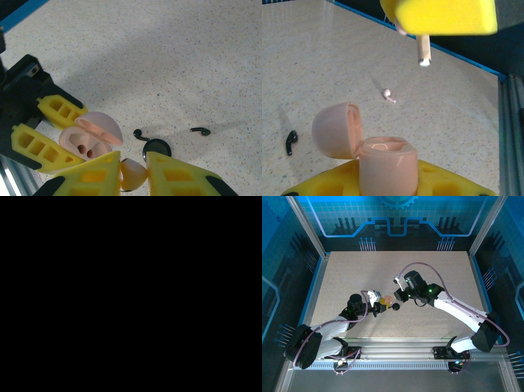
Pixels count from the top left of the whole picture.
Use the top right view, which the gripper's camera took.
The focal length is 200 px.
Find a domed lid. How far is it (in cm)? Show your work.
Position in the image: (335, 130)
Opposite edges: (334, 105), (340, 158)
Size in the image = sqrt((340 - 334)^2 + (158 - 105)^2) = 53 px
True size: about 1.8 cm
Distance = focal length * true size / size in the image = 200 * 1.8 / 53 = 6.8 cm
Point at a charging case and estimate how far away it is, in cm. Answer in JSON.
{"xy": [387, 173], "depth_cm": 5.9}
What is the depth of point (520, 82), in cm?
61.4
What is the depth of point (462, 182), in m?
0.067
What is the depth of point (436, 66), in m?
0.556
